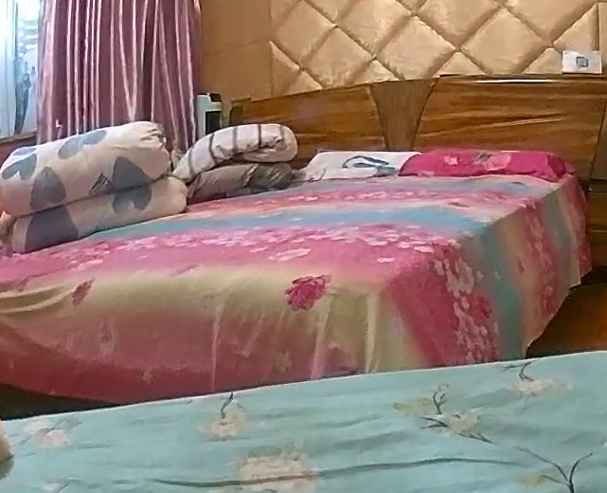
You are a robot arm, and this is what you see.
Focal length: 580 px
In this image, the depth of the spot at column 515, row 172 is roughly 1.96m.
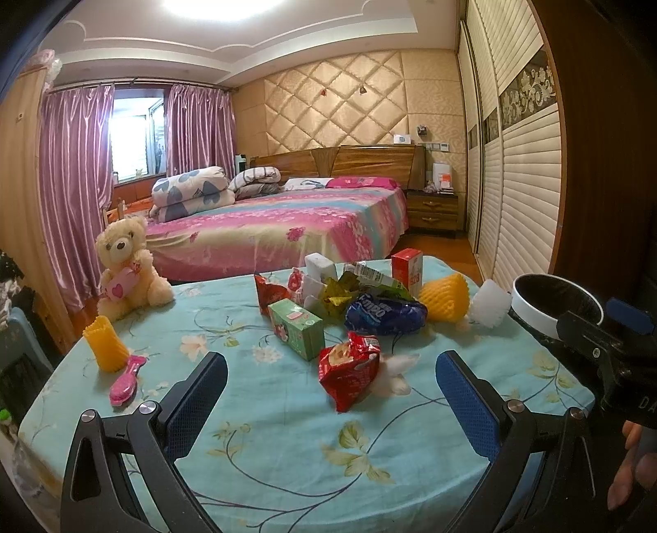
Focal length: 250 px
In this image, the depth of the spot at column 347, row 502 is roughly 0.12m.
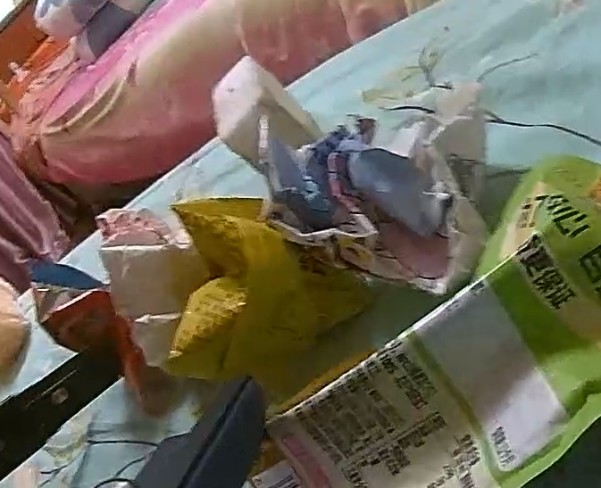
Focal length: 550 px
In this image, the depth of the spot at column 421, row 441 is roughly 0.10m.
